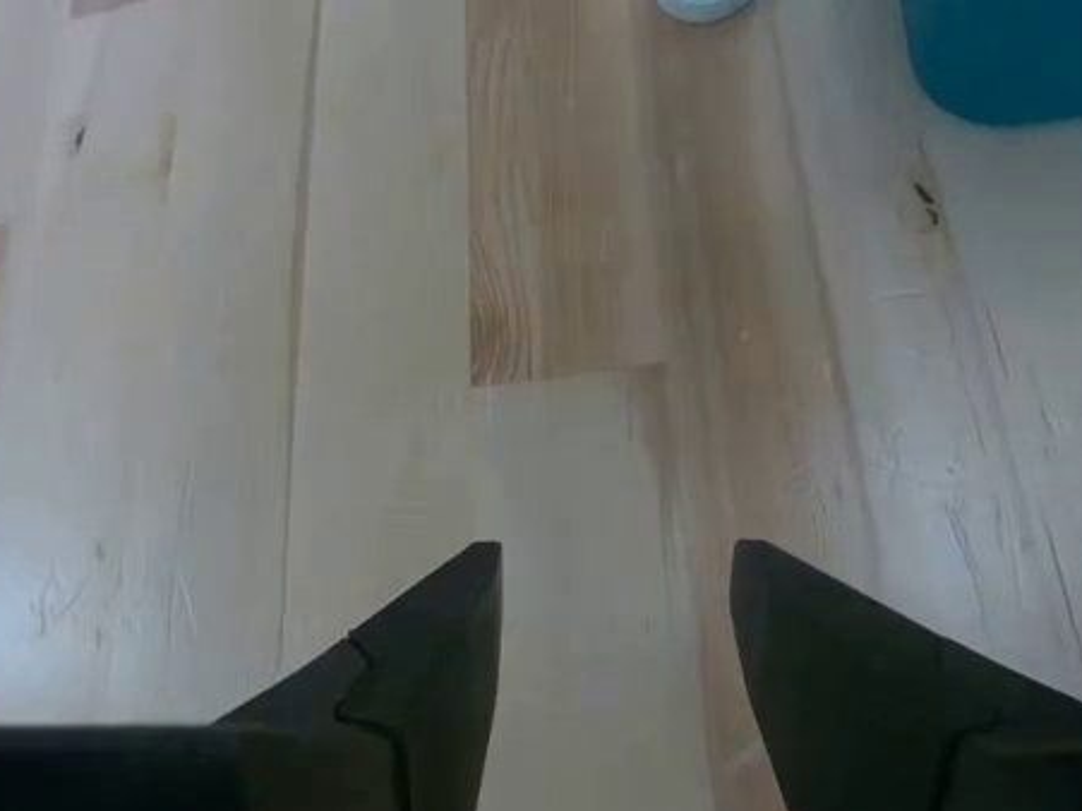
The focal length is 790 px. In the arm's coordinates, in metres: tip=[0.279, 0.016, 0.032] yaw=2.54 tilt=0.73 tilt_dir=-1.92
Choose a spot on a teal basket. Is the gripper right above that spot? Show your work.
Teal basket: at (1025, 61)
Spot straight below the gripper: (654, 613)
Error right in the picture ~ 0.077 m
Error up in the picture ~ 0.099 m
Picture right, in the arm's axes = (cos(yaw), sin(yaw)) = (cos(2.54), sin(2.54)) = (-0.824, 0.566)
Picture up, in the arm's axes = (-sin(yaw), cos(yaw)) = (-0.566, -0.824)
Move = error right * picture right + error up * picture up = 0.077 * (-0.824, 0.566) + 0.099 * (-0.566, -0.824) = (-0.119, -0.038) m
New position = tip + move = (0.279, 0.016) + (-0.119, -0.038) = (0.160, -0.022) m
Distance to move = sqrt((-0.119)**2 + (-0.038)**2) = 0.125 m
Lined up (within 0.02 m)? 0.125 >= 0.02, so no
